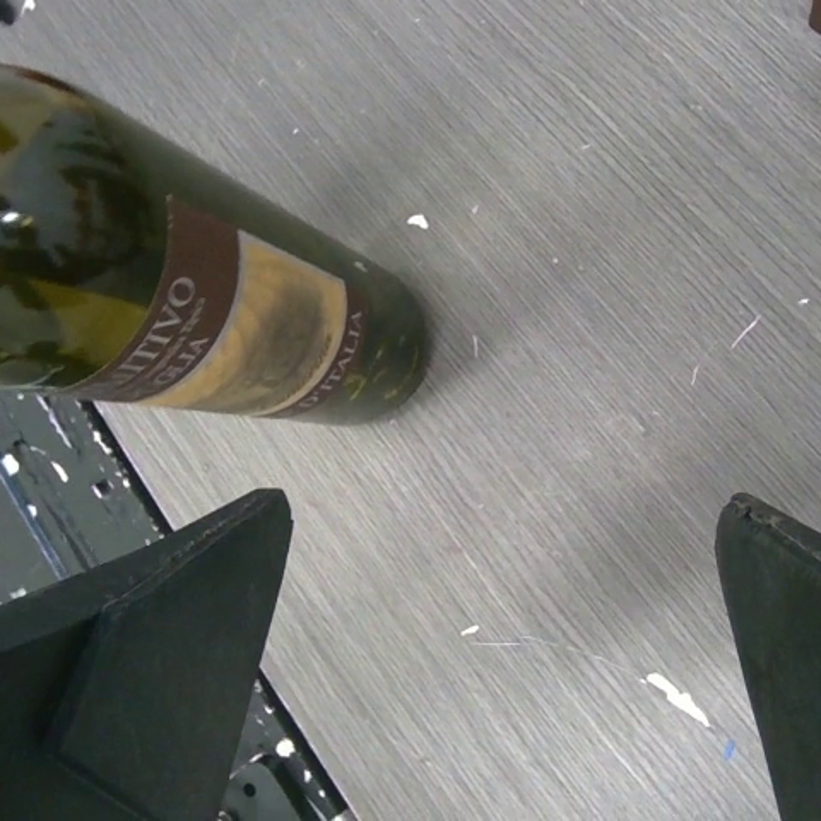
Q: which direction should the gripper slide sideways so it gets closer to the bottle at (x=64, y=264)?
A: left
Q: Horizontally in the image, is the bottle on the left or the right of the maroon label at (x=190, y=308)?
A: left
